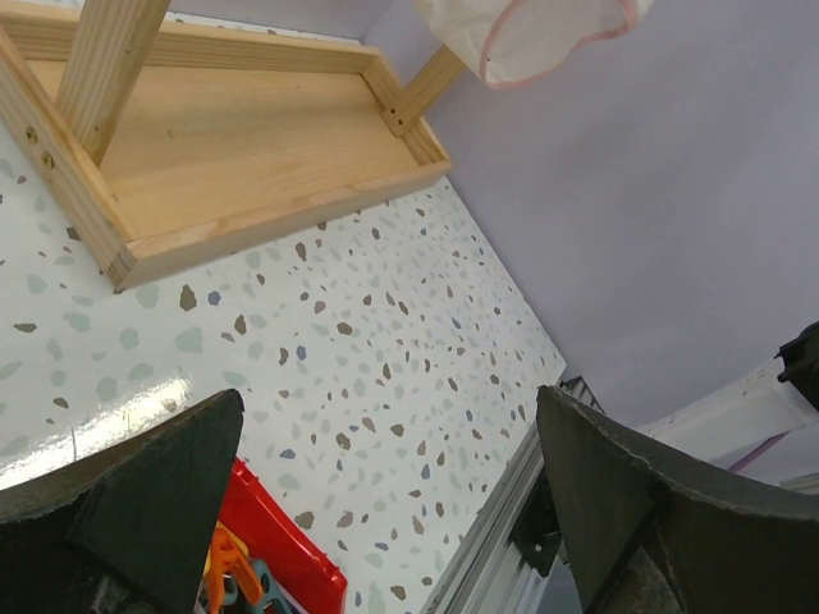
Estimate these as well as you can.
Relative to where the hand is now, is the orange clothespin at column 228, row 559 left or right? left
